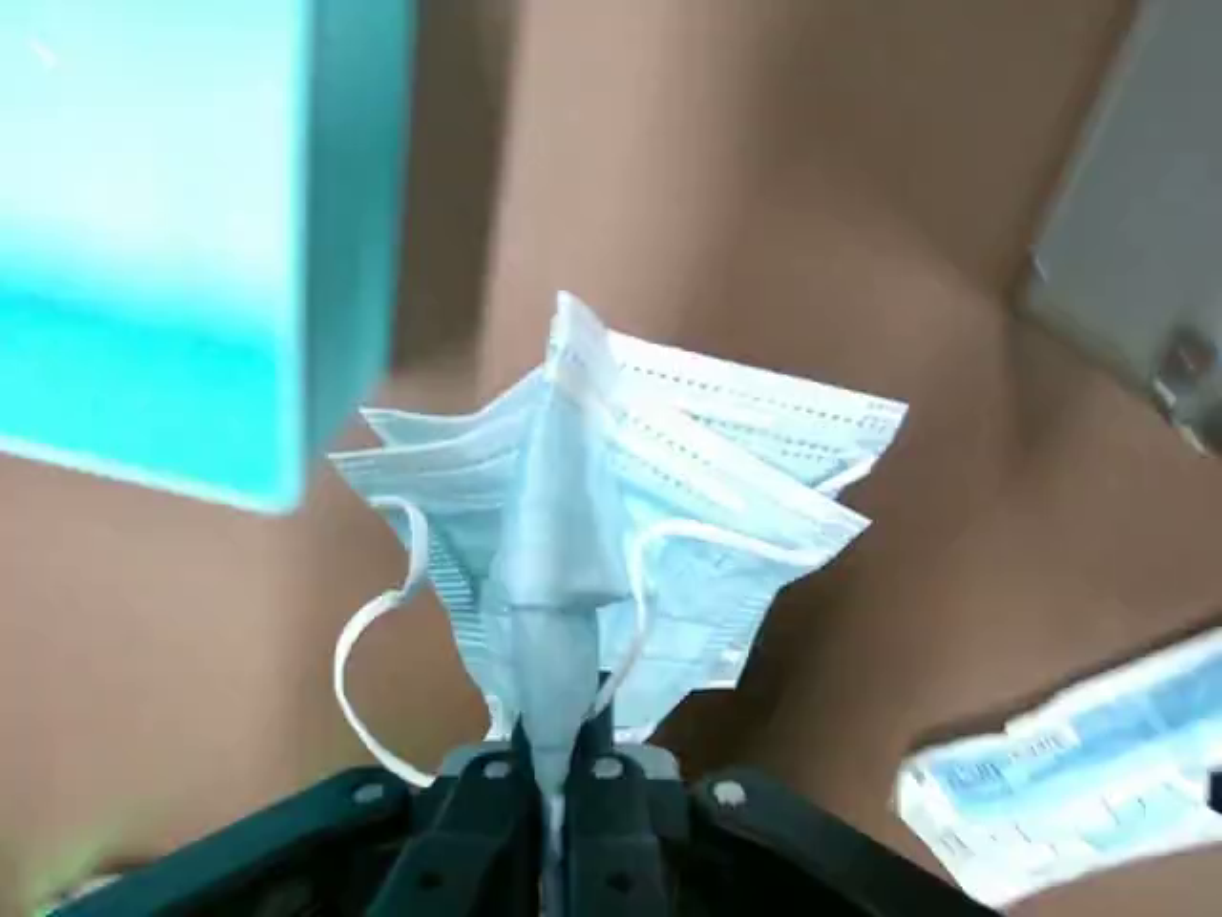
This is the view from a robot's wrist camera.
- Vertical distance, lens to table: 12.3 inches
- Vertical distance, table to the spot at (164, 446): 3.6 inches
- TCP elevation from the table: 7.7 inches
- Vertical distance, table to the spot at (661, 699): 7.4 inches
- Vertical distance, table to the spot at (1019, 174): 0.0 inches
